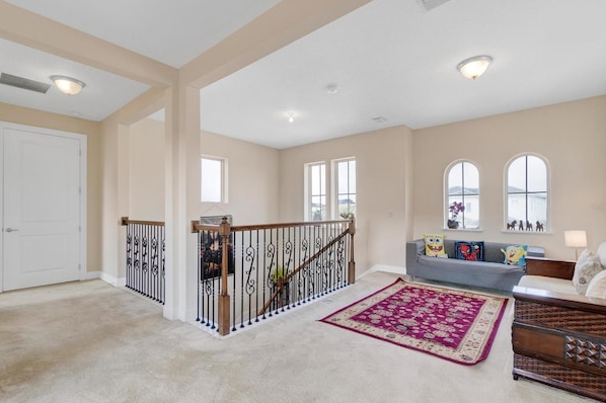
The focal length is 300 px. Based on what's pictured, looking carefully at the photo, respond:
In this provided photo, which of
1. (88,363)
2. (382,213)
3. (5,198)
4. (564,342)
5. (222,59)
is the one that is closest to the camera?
(564,342)

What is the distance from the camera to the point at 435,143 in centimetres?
575

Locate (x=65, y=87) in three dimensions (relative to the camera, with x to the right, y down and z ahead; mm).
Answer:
(-2830, -1356, 3556)

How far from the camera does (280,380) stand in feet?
6.92

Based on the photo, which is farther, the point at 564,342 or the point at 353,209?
the point at 353,209

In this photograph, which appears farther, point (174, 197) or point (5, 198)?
point (5, 198)

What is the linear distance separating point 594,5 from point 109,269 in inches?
261

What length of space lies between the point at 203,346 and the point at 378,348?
1.56m

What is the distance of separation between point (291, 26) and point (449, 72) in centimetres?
217

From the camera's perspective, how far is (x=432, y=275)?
488 cm

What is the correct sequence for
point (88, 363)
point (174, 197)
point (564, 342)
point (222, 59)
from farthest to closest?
point (174, 197) → point (222, 59) → point (88, 363) → point (564, 342)

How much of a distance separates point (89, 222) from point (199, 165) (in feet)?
10.3

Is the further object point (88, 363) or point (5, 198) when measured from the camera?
point (5, 198)

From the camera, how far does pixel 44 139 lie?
468 centimetres

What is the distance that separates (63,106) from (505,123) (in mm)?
7067

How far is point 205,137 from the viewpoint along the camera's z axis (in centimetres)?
605

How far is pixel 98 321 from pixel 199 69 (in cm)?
292

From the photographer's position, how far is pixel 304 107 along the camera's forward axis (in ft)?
15.4

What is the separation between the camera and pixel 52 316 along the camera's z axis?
334 cm

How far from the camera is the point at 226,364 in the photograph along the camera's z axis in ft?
7.63

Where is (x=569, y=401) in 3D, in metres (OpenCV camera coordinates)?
(1.72, 1.29, 1.89)

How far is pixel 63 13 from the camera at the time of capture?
2.47 metres

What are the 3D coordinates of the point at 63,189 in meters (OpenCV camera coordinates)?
(-3.91, -0.19, 4.85)
